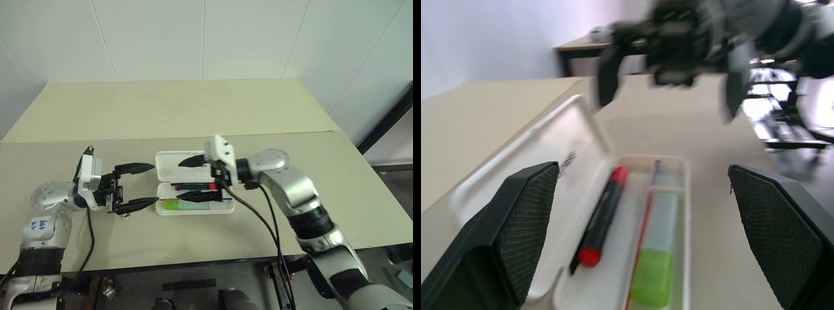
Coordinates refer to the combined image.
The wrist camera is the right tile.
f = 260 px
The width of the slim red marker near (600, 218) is 0.02 meters.
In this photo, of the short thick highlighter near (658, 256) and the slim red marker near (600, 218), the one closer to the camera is the short thick highlighter.
